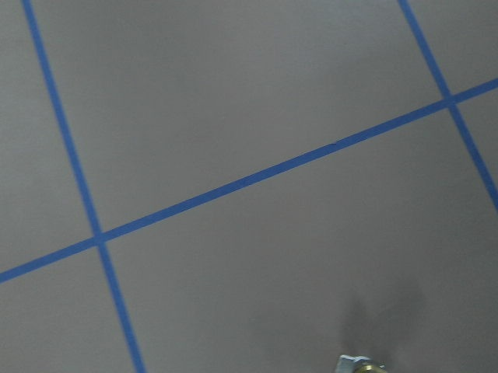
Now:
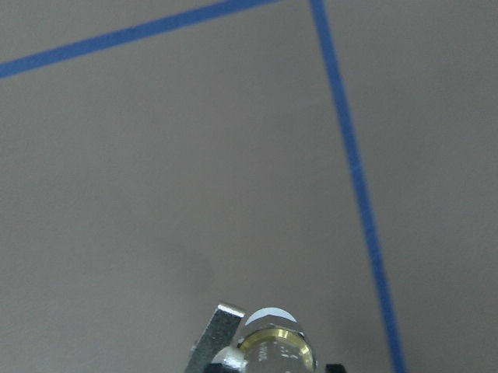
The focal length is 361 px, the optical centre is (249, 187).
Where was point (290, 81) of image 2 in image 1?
[458, 153]
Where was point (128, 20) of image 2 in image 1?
[341, 128]
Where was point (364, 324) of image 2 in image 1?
out of view
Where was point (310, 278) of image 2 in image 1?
out of view
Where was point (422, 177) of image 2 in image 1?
out of view
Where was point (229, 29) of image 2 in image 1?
[410, 125]
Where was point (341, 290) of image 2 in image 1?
out of view
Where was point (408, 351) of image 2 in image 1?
out of view
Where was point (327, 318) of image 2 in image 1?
out of view
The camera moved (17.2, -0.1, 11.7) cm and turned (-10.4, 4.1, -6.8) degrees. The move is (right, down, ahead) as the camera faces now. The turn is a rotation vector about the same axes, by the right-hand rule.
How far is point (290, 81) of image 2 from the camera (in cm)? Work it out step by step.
In image 1: (458, 153)
Lens distortion: small
Without the rotation = (458, 153) rotated by (10.4, -4.1, 6.8) degrees = (436, 111)
Shift in x = 436 - 290 = 146 px
Pixels from centre = 436 - 249 = 187 px
Depth = (focal length * move right - pixels from centre * move ahead) / shift = (361 * 17.2 - 187 * 11.7) / 146 = (6209.2 - 2187.9) / 146 = 4021.3 / 146 = 27.5 cm
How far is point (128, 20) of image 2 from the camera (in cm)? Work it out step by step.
In image 1: (341, 128)
Lens distortion: small
Without the rotation = (341, 128) rotated by (10.4, -4.1, 6.8) degrees = (328, 70)
Shift in x = 328 - 128 = 200 px
Pixels from centre = 328 - 249 = 79 px
Depth = (focal length * move right - pixels from centre * move ahead) / shift = (361 * 17.2 - 79 * 11.7) / 200 = (6209.2 - 924.3) / 200 = 5284.9 / 200 = 26.4 cm
